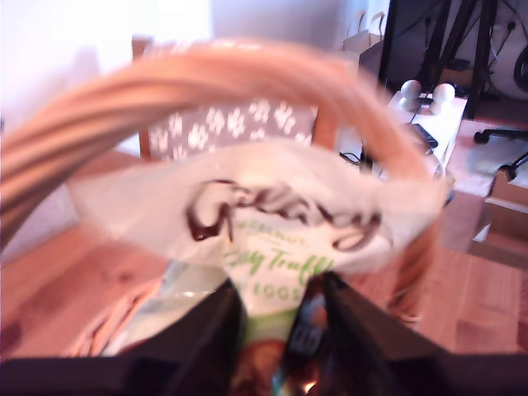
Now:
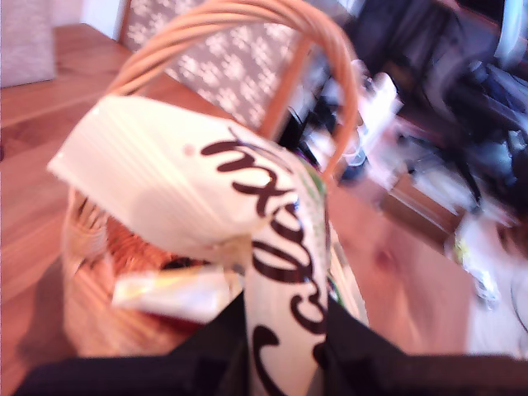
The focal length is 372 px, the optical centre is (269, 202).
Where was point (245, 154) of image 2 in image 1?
moved
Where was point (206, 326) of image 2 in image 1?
on the gripper
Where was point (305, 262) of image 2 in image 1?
moved
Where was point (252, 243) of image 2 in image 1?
moved
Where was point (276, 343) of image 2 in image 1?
moved
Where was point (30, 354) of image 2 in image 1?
out of view
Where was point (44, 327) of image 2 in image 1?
out of view
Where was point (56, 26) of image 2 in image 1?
hidden
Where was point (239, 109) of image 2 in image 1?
hidden
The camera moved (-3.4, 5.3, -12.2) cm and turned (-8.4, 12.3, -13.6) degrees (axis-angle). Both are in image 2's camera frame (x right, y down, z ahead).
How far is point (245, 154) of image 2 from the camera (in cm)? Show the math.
Same point in image 1: it moved, so can't triangulate
Depth by eye ≈ 9.3 cm
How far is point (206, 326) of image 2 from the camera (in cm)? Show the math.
Same point in image 1: it moves with the camera, so can't triangulate
Depth by eye ≈ 9.3 cm
